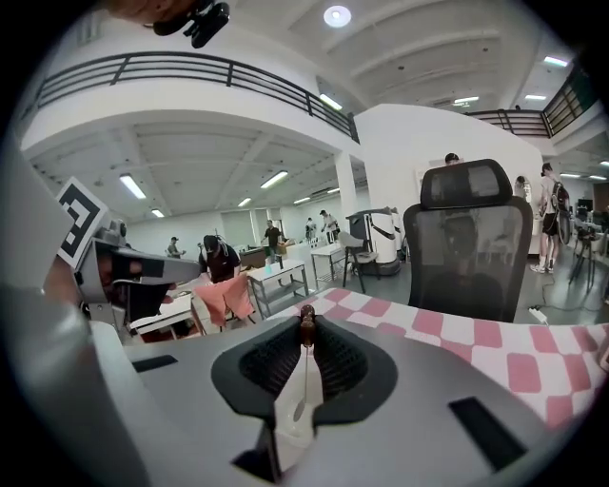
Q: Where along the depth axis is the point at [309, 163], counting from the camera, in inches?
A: around 142.1 in
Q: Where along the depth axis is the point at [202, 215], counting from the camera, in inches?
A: around 216.2 in
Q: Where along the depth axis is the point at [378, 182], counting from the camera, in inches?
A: around 120.9 in
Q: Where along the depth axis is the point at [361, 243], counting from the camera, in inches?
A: around 85.7 in
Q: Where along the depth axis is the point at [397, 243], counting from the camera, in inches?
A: around 100.8 in
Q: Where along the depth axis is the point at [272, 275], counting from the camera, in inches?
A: around 69.4 in
